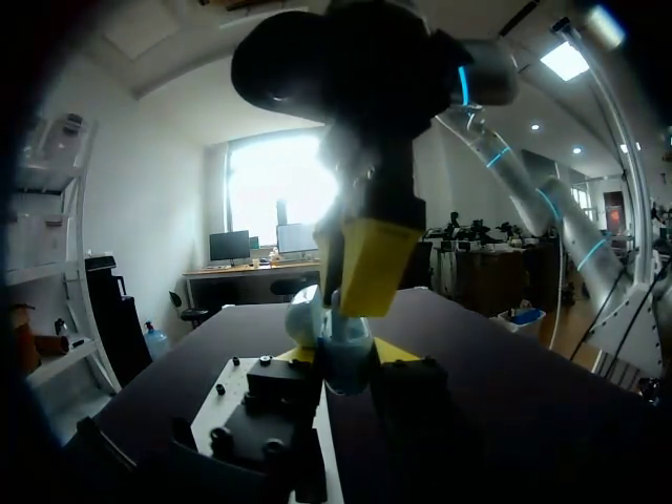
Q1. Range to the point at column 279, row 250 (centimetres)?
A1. It's about 243.6 cm away.

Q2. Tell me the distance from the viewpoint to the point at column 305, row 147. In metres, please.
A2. Estimated at 2.621 m.

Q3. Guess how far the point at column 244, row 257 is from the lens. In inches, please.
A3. That's 97.9 in.

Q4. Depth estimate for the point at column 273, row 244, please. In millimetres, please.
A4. About 2758 mm.

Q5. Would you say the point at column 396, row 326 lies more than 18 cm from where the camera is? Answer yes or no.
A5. Yes

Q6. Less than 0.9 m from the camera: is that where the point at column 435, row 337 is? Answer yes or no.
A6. Yes

